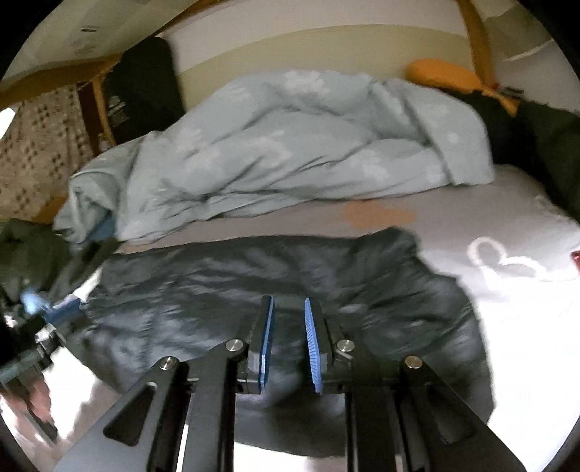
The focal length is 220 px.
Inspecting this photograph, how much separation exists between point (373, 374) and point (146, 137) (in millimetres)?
956

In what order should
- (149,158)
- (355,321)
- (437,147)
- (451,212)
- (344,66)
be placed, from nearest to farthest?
(355,321) → (451,212) → (437,147) → (149,158) → (344,66)

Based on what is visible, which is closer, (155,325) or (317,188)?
(155,325)

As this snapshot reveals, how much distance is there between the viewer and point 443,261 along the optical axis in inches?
9.71

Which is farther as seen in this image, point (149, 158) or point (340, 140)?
point (149, 158)

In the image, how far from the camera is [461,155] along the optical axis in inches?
14.54

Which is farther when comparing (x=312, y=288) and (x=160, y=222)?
(x=160, y=222)

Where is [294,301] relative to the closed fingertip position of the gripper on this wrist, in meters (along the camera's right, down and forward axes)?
(0.003, 0.013, 0.058)

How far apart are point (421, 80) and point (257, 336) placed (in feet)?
3.157

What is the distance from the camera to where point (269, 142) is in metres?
0.405

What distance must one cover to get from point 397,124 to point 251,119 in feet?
1.247

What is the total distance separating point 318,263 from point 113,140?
1368 millimetres

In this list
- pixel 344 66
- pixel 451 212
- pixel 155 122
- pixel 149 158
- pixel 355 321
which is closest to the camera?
pixel 355 321

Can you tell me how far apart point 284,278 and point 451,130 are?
53.3 centimetres

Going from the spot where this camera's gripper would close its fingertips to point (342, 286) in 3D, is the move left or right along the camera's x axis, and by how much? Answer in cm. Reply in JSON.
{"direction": "right", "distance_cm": 4.5}

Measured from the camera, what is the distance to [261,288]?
0.655ft

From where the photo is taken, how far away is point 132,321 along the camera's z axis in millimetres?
190

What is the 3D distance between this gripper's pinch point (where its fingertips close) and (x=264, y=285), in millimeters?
78

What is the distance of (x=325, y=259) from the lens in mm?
214

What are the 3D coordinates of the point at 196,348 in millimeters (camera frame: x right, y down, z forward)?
(-76, 85, 156)

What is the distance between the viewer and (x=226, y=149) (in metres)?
0.435

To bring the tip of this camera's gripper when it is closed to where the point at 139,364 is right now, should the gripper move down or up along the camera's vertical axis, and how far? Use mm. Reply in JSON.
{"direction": "down", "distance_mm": 82}

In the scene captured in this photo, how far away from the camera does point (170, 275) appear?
0.723 ft

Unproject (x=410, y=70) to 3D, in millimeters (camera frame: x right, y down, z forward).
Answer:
(485, -699, 592)

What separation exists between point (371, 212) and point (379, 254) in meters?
0.222

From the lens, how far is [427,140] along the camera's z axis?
41.4 centimetres

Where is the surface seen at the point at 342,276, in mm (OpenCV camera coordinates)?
(47, 29, 197)
